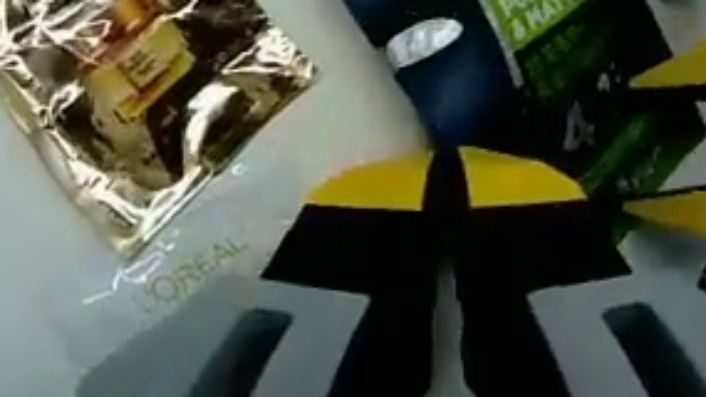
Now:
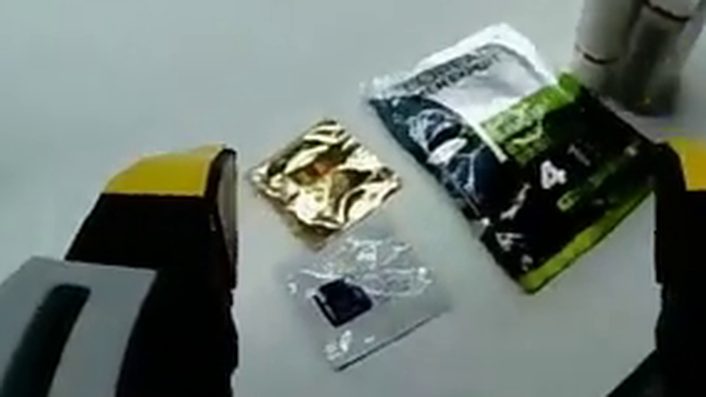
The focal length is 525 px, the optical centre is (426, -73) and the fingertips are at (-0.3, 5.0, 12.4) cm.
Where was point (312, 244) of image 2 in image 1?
[106, 234]
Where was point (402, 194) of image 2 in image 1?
[306, 103]
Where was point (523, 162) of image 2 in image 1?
[545, 96]
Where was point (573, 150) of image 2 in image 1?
[604, 84]
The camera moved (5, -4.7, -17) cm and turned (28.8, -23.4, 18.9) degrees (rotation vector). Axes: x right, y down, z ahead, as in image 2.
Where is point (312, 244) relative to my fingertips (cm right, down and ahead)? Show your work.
Match in image 1: (106, 234)
Lens distortion: large, but it mostly cancels out here
Without the rotation = (106, 234) rotated by (-28.8, 23.4, -18.9) degrees = (459, 804)
Disparity in y = 804 - 244 = 560 px
Pixels from centre = 804 - (-73) = 877 px
Depth = (focal length × move down - pixels from centre × move ahead) / disparity = (525 × (-4.7) - 877 × (-17)) / 560 = (-2467.5 - (-14909)) / 560 = 12441.5 / 560 = 22.2 cm
Right of the camera ≈ -5.7 cm
Down from the camera ≈ 15.7 cm
From the fingertips = (right, down, depth) - fingertips = (-5.7, 15.7, 22.2) - (-0.3, 5.0, 12.4) = (-5.4, 10.7, 9.8) cm
If I closed now, would that point be between the fingertips? no
